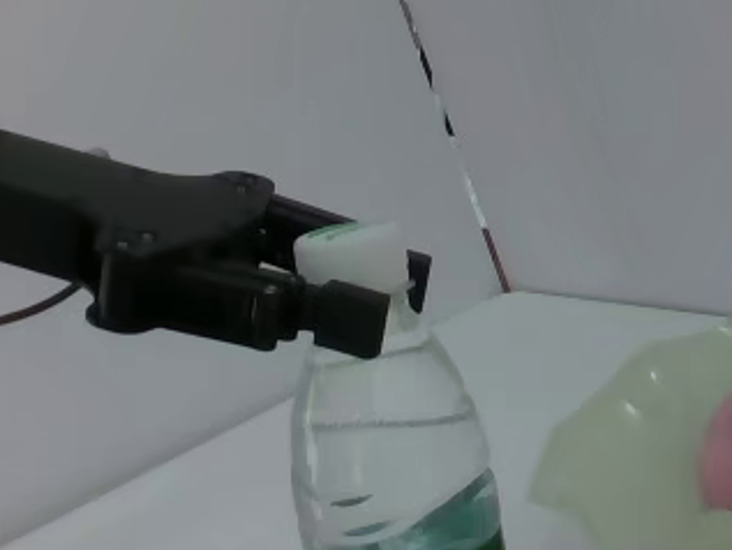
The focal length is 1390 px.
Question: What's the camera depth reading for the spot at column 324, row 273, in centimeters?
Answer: About 39.2 centimetres

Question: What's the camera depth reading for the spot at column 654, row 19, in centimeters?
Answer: About 71.7 centimetres

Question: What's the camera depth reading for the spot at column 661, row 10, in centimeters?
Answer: About 70.8 centimetres

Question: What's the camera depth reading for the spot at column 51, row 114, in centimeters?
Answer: About 85.9 centimetres

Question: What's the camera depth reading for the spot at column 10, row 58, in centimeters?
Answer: About 84.7 centimetres

